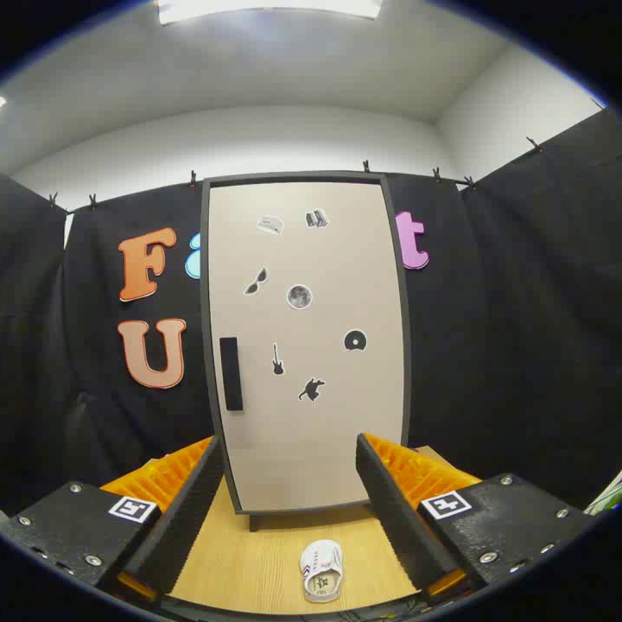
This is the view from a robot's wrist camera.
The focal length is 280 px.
The cabinet width?
1) 3.4 cm
2) 15.9 cm
3) 34.4 cm
4) 7.4 cm
-> 3
Distance of the cabinet from the lens?
1) 47.8 cm
2) 99.1 cm
-> 1
